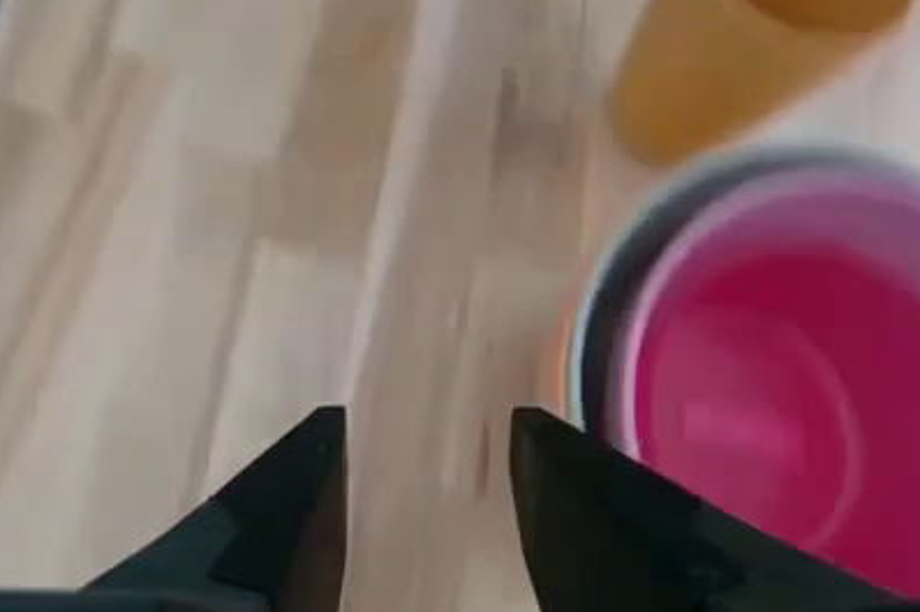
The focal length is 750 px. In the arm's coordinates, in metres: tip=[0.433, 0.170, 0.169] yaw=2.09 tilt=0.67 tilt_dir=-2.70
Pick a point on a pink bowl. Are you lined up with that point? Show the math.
Pink bowl: pixel (854, 384)
Where the gripper would land if lowered vertically: (357, 503)
Gap right in the image: about 0.181 m
Gap up in the image: about 0.043 m
Image right, in the arm's axes = (cos(yaw), sin(yaw)) = (cos(2.09), sin(2.09)) = (-0.496, 0.868)
Image up, in the arm's axes = (-sin(yaw), cos(yaw)) = (-0.868, -0.496)
Move = gap right * image right + gap up * image up = 0.181 * (-0.496, 0.868) + 0.043 * (-0.868, -0.496) = (-0.127, 0.136) m
Target = tip + move = (0.433, 0.170) + (-0.127, 0.136) = (0.306, 0.306) m
Length of the move = sqrt((-0.127)^2 + 0.136^2) = 0.186 m
Lined up (within 0.02 m)? 0.186 >= 0.02, so no
